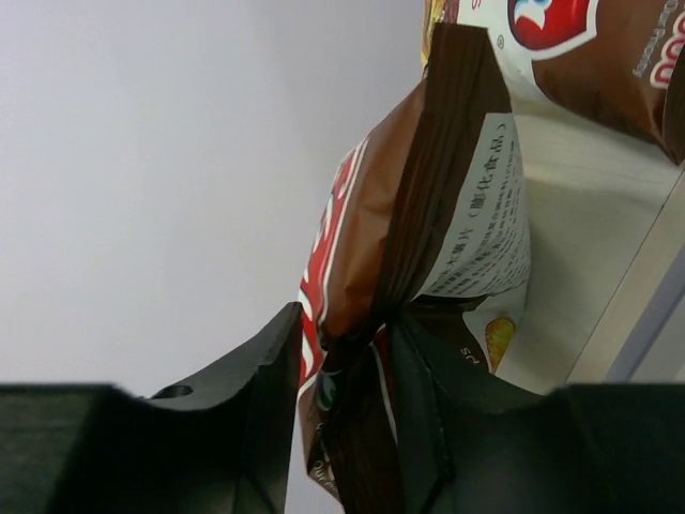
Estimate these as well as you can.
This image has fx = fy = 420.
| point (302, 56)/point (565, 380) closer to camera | point (565, 380) |
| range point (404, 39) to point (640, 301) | 13.5 in |
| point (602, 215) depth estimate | 6.9 in |
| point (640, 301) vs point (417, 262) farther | point (640, 301) |
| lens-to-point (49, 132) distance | 16.6 in |
